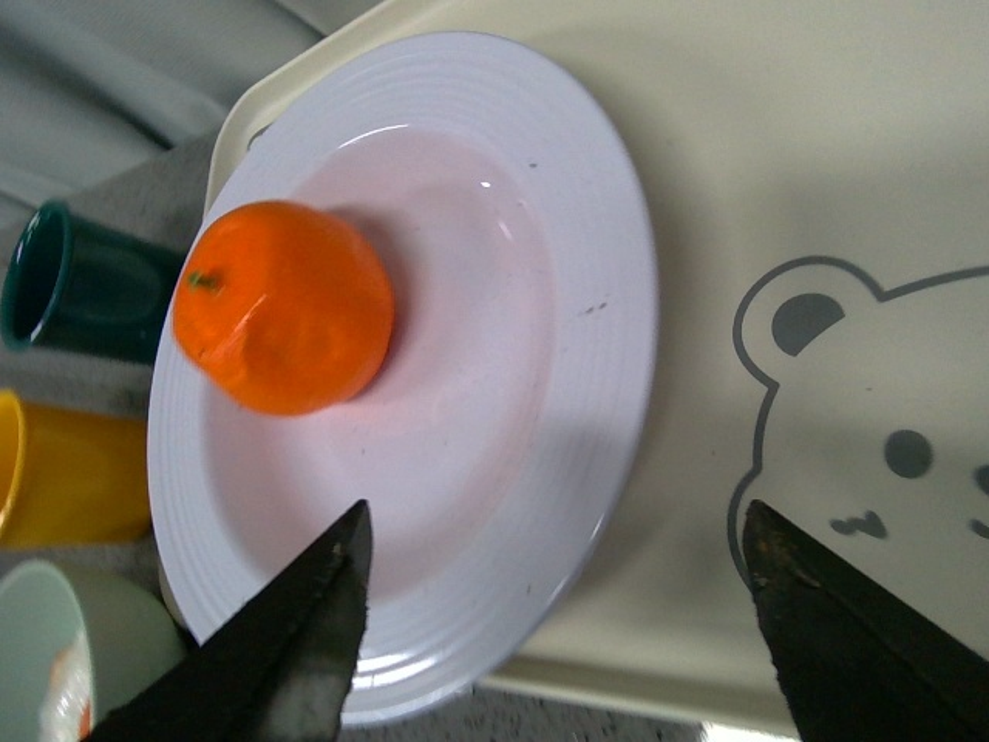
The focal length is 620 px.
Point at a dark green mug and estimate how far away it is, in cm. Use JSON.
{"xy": [87, 286], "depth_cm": 27.1}
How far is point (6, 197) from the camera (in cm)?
49.0
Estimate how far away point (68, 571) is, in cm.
24.3
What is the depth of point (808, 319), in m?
0.146
